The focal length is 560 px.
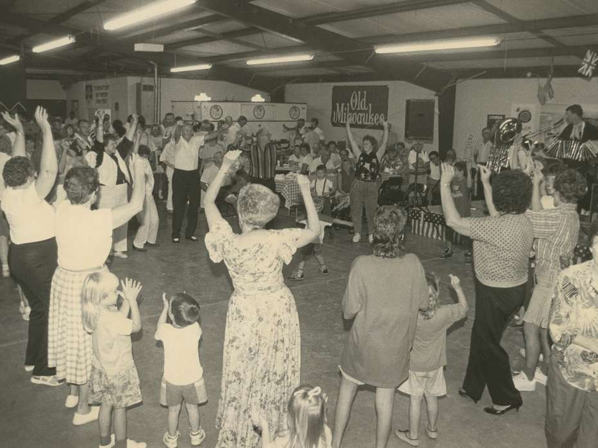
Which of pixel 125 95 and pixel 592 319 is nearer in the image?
pixel 592 319

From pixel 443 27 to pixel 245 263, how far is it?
29.9 ft

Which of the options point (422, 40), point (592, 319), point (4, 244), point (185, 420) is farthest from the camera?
point (422, 40)

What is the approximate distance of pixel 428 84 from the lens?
14.4 meters

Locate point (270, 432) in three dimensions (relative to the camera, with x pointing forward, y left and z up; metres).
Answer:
(2.96, 0.15, -1.11)

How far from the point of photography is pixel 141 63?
65.8ft

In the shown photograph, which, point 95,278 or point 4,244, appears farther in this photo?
point 4,244

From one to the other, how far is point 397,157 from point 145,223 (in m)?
4.99

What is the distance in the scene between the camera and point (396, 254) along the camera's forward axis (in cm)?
305

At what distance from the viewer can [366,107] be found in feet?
57.4

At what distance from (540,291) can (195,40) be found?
44.6ft

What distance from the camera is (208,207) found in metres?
3.23

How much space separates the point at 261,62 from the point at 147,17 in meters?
6.27

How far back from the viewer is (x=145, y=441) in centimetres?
351

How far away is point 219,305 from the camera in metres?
5.90

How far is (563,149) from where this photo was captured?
9813 mm

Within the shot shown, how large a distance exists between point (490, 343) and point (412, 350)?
68 centimetres

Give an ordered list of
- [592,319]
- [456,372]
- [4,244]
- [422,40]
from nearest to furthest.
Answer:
[592,319]
[456,372]
[4,244]
[422,40]

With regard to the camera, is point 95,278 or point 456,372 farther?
point 456,372

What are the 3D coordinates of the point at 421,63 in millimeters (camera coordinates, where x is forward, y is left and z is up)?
(14020, -3059, 4015)

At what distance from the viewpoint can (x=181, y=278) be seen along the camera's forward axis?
6.76 m

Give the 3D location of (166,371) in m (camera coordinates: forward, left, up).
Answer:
(3.31, 0.79, -0.88)

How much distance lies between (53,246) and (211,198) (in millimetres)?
1478
